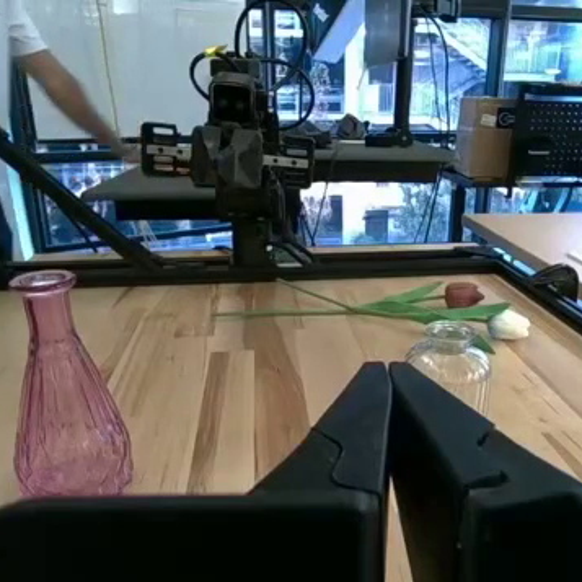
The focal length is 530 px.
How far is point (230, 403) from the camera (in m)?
0.456
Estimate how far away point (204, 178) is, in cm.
53.4
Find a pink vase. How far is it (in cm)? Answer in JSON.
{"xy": [74, 462], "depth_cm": 32.8}
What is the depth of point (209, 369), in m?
0.514
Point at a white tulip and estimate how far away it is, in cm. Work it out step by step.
Pixel: (507, 325)
Endpoints: (488, 325), (530, 325)
Size in pixels = 530 - 488 = 42 px
Actual size: about 4.6 cm
Depth = focal length * actual size / size in pixels = 530 * 4.6 / 42 = 58.0 cm
